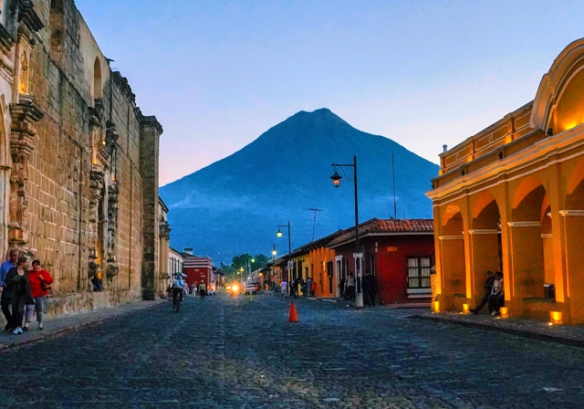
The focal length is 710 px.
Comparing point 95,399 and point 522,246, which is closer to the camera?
point 95,399

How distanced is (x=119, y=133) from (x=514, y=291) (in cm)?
2277

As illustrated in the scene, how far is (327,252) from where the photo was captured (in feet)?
158

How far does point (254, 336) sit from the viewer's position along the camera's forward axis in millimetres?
14417

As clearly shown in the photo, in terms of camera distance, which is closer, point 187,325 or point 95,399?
point 95,399

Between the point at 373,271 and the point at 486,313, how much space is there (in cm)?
1271

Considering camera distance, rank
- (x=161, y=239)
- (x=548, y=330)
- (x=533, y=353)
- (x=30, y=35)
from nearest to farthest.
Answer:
(x=533, y=353)
(x=548, y=330)
(x=30, y=35)
(x=161, y=239)

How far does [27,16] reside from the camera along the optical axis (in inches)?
684

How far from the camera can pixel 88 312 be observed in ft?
75.3

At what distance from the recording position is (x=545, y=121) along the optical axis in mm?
16025

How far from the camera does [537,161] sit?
16.3 m

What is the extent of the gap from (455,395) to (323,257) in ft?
143

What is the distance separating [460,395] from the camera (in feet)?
21.6

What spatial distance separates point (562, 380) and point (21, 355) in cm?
736

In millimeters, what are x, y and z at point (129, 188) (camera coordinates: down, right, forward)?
(-844, -8544, 37766)

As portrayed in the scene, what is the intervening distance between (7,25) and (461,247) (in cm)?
1483

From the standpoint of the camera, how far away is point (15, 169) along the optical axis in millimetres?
16796

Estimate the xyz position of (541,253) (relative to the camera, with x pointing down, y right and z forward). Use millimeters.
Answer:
(1244, 6358, 17872)

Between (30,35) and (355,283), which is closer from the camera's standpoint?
(30,35)

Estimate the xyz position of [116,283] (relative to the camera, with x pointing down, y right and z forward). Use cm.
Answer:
(350, -778, 3199)

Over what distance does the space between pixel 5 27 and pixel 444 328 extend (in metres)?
12.1

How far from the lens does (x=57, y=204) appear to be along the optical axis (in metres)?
21.1

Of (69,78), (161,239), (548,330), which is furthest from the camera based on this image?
(161,239)
